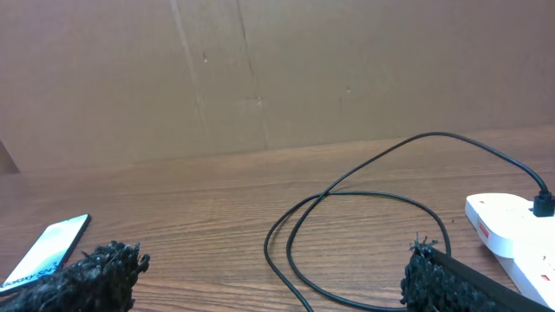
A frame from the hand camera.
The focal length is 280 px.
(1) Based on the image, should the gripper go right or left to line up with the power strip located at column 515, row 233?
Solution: Right.
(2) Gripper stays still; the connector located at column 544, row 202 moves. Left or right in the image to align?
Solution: Left.
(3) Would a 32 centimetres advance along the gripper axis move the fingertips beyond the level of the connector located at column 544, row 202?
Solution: Yes.
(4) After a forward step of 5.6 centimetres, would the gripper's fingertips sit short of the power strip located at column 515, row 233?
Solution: Yes.
